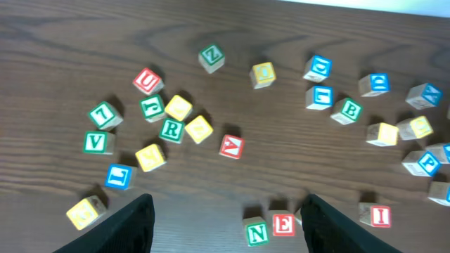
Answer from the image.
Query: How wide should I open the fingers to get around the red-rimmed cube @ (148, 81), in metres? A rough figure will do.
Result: Looks like 0.04 metres.
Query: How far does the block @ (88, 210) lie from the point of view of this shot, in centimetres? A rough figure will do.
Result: Close to 30 centimetres.
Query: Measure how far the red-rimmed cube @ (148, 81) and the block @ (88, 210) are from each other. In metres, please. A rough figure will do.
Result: I'd say 0.19 metres.
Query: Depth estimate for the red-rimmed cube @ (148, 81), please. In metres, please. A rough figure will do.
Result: Its depth is about 0.34 metres.
